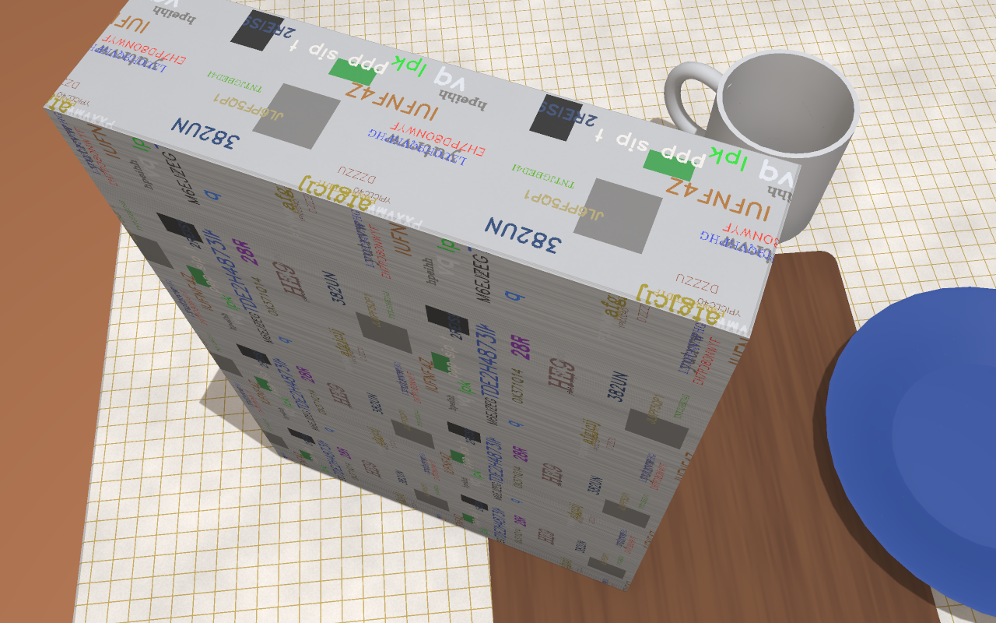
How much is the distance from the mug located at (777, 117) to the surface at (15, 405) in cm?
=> 122.1 cm.
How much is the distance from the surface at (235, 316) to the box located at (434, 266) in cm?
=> 12.2 cm.
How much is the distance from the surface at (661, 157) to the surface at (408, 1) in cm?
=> 47.1 cm.
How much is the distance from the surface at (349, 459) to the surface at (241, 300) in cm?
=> 14.8 cm.
